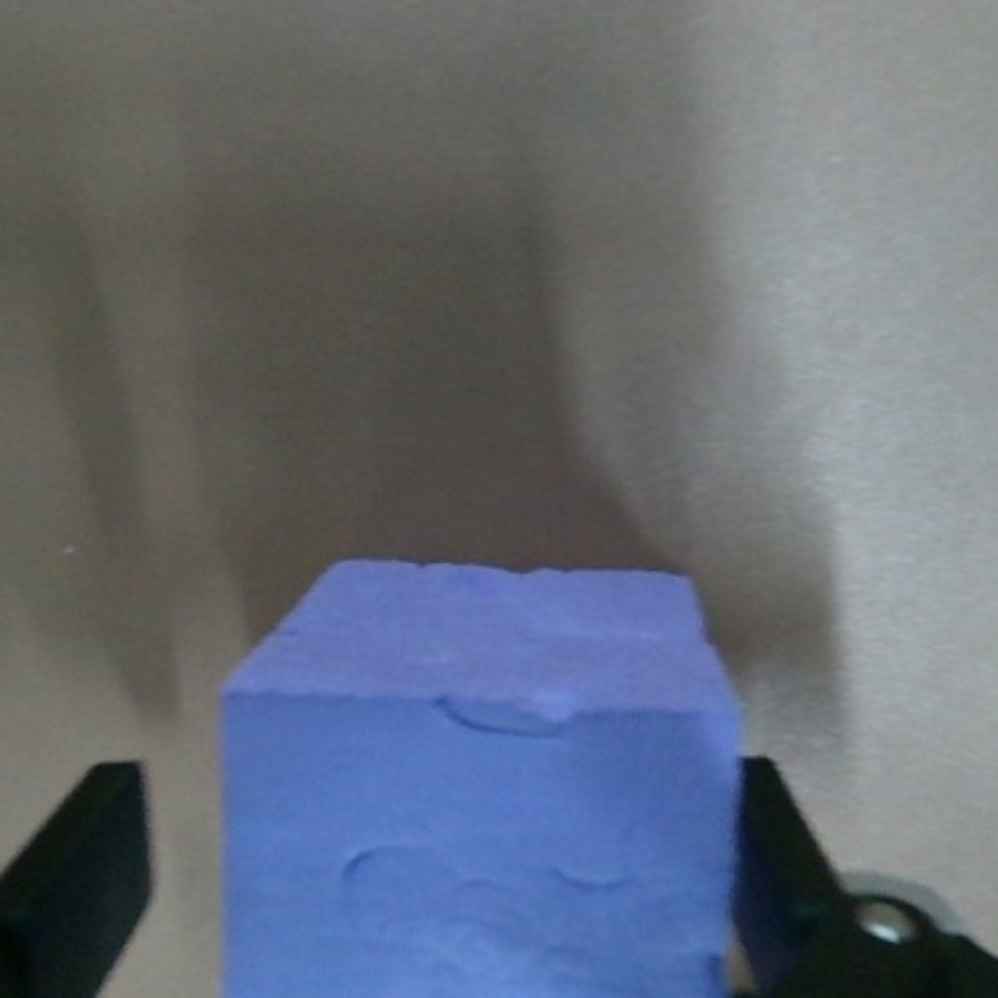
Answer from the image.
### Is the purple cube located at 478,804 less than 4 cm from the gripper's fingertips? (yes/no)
No

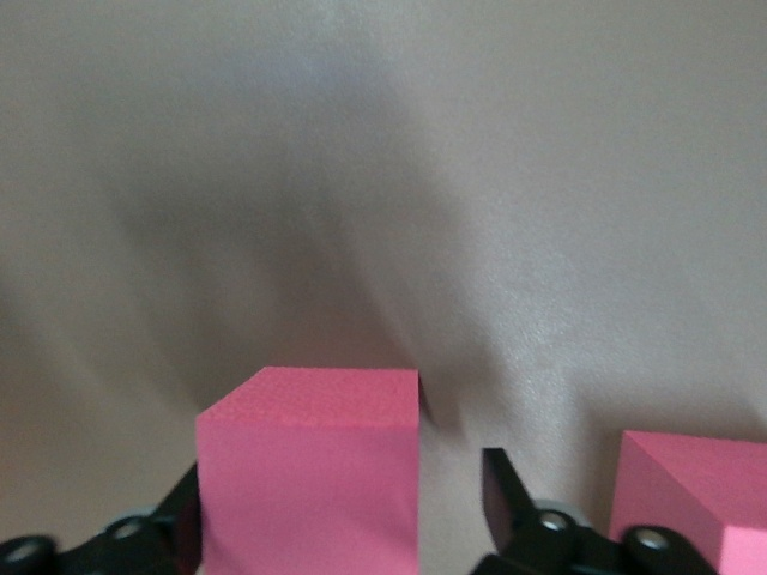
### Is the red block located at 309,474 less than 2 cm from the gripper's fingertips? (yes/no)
No

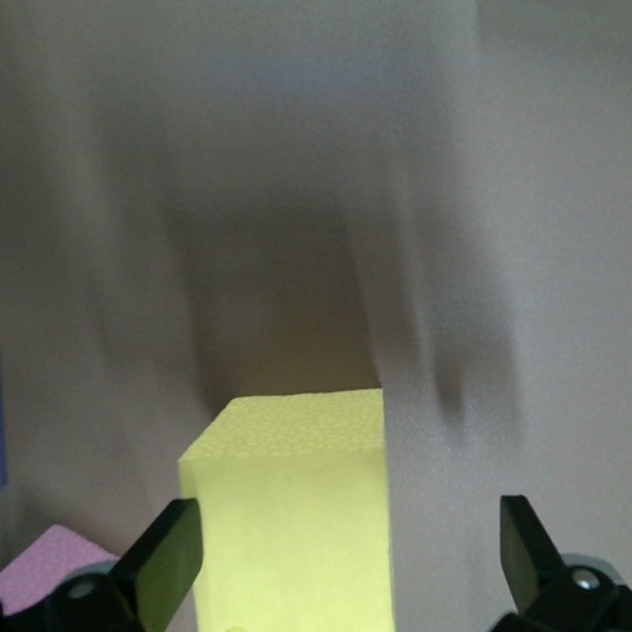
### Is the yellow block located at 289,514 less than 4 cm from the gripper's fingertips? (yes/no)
Yes

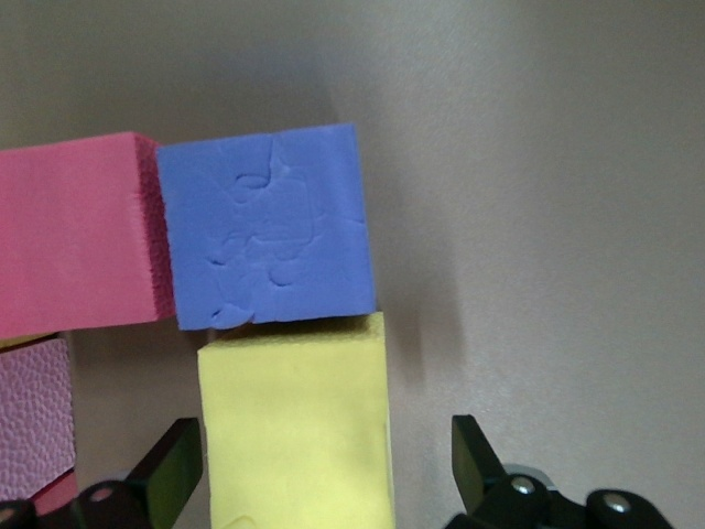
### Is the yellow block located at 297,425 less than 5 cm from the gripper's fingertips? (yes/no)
Yes

